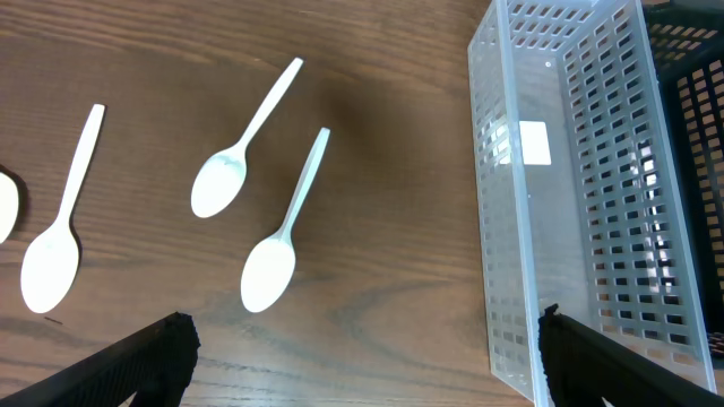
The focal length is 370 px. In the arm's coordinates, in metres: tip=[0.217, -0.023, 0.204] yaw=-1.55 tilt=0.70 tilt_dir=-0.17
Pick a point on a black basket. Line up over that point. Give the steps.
Black basket: at (684, 28)
Where the gripper would land: (320, 303)
Error right in the image ≈ 0.328 m
Error up in the image ≈ 0.254 m
Image right, in the arm's axes = (cos(yaw), sin(yaw)) = (cos(-1.55), sin(-1.55)) = (0.021, -1.000)
Image up, in the arm's axes = (-sin(yaw), cos(yaw)) = (1.000, 0.021)
Move = error right × image right + error up × image up = 0.328 × (0.021, -1.000) + 0.254 × (1.000, 0.021) = (0.261, -0.323) m
Target = tip + move = (0.217, -0.023) + (0.261, -0.323) = (0.478, -0.346) m
Distance to move = √(0.261² + (-0.323)²) = 0.415 m
Already lined up (within 0.02 m)? 0.415 ≥ 0.02, so no
